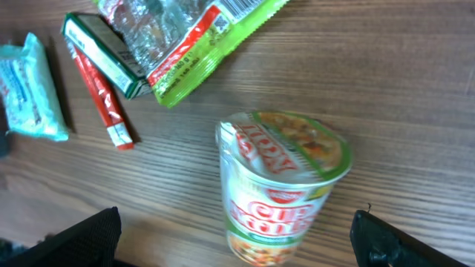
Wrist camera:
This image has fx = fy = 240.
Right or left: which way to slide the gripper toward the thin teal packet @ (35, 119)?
left
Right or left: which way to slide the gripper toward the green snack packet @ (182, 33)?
left
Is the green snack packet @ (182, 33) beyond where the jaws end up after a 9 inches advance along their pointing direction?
no
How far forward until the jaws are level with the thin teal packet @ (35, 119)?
200 millimeters
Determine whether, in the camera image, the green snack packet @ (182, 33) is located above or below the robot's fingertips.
above
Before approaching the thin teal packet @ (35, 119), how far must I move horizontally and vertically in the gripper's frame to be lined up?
left 247 millimeters, then down 35 millimeters
